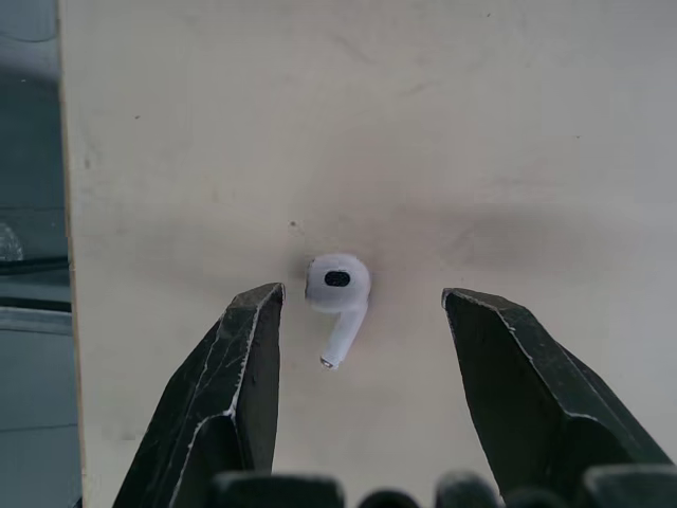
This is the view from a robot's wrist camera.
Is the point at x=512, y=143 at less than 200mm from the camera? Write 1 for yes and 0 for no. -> 1
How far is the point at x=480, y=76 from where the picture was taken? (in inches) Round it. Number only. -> 4
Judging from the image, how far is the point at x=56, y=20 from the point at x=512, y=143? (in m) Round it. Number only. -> 0.12
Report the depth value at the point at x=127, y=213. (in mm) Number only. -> 113
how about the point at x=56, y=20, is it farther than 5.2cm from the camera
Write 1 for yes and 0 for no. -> 1
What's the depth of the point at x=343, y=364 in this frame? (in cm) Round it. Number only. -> 12
